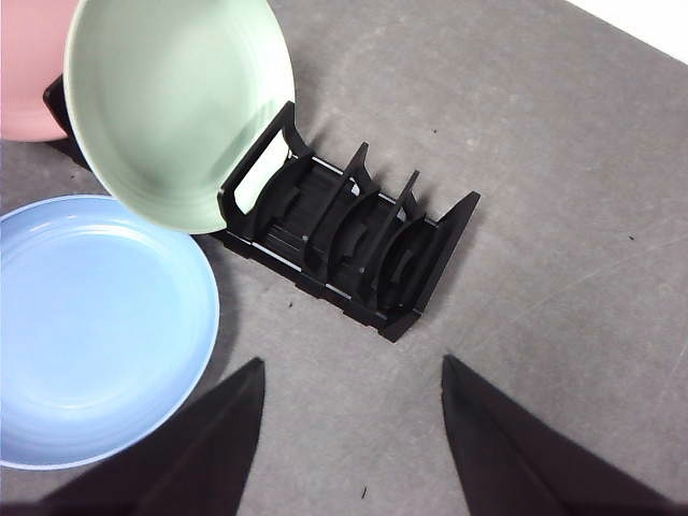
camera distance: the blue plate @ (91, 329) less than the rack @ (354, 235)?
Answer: Yes.
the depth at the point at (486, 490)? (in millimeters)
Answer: 92 mm.
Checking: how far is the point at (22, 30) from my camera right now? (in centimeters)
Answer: 38.0 cm.
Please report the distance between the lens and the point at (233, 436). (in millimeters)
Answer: 97 mm.
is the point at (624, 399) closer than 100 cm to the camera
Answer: Yes.
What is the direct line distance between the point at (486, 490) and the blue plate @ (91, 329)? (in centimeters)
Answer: 35.7 cm.
